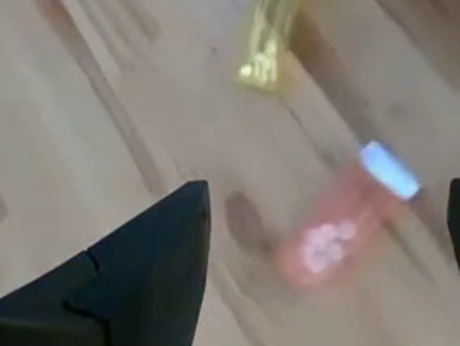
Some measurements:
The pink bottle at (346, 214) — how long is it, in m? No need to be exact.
0.07 metres
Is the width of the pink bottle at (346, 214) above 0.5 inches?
Yes
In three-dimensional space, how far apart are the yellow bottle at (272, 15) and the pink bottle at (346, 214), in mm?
96 millimetres
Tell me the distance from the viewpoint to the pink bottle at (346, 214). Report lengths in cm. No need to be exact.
23 centimetres
